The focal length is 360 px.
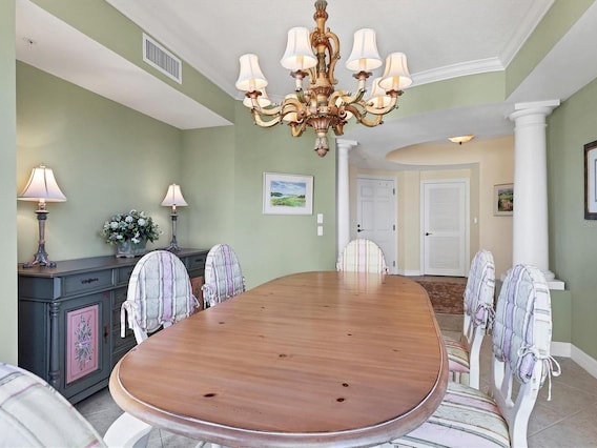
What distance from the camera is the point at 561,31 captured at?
215 cm

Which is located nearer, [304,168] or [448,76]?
[448,76]

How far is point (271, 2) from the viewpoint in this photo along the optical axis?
7.45ft

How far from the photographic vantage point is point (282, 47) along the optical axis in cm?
285

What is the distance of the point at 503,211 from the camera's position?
228 inches

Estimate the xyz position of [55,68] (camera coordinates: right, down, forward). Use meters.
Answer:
(-1.68, -1.07, 2.40)

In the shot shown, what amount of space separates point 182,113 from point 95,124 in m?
0.81

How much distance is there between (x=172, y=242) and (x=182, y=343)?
247cm

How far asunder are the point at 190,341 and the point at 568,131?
349cm

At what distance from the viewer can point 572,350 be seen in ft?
10.3

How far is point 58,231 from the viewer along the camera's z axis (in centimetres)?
257

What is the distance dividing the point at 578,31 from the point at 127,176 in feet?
11.1

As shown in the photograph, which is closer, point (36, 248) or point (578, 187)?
point (36, 248)

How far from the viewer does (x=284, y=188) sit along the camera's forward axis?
4.11 metres

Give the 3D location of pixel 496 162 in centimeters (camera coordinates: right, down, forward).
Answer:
(322, -100, 596)

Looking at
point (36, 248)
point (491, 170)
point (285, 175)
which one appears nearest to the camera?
point (36, 248)

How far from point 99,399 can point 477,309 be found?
7.72ft

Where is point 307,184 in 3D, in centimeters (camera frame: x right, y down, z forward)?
(10, -47, 425)

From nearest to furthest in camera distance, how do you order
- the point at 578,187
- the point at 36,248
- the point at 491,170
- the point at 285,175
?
the point at 36,248 → the point at 578,187 → the point at 285,175 → the point at 491,170

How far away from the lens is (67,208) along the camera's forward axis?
2641 millimetres

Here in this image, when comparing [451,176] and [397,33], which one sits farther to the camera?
[451,176]

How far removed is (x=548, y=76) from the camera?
2.68 m

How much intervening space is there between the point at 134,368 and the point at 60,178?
2.16 metres
